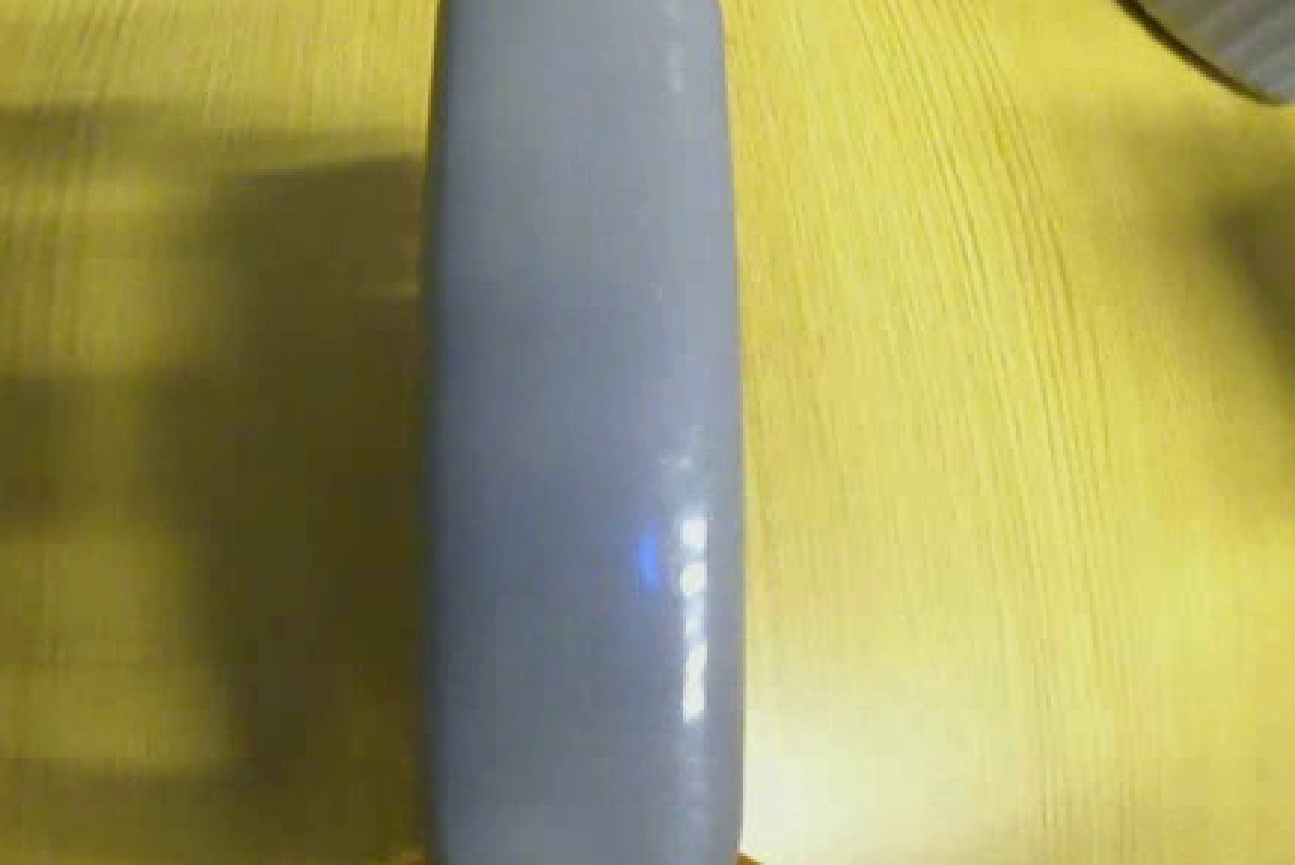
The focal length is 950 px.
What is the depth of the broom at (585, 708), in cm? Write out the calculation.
Physical size ~ 3.7 cm
Edges: (426, 708), (744, 708)
Size in the image = 744 - 426 = 318 px
Distance from the camera = focal length * physical size / size in the image = 950 * 3.7 / 318 = 11.1 cm
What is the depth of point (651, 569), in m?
0.105
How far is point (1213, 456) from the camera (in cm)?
24.2
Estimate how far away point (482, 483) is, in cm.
10.7
